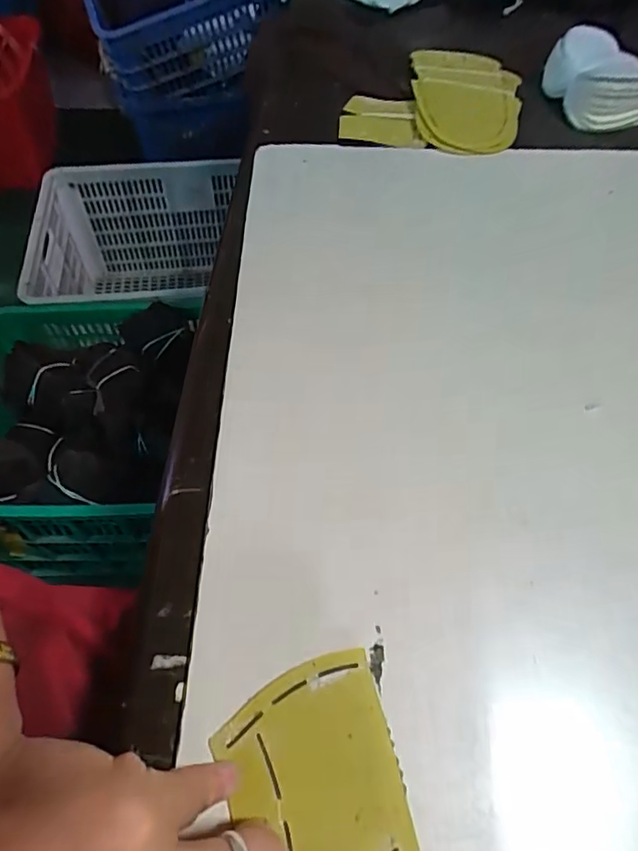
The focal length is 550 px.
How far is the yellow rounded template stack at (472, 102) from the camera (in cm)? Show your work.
Edge pixels: (413, 102), (521, 102)
Actual size ≈ 10.7 cm
Size in pixels = 521 − 413 = 108 px
Depth = focal length × actual size ÷ size in pixels = 550 × 10.7 ÷ 108 = 54.5 cm
